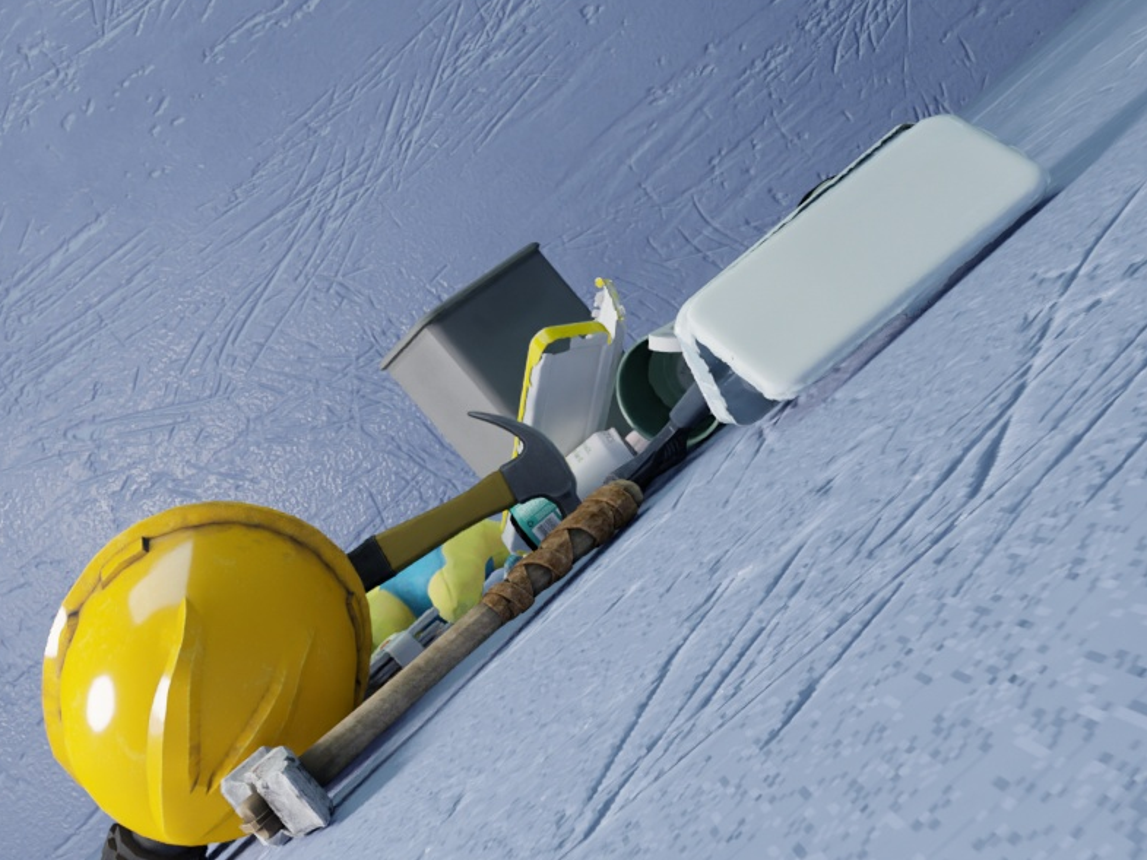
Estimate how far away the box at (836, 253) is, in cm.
74.9
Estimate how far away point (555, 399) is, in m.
0.976
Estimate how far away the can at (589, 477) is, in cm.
97.3
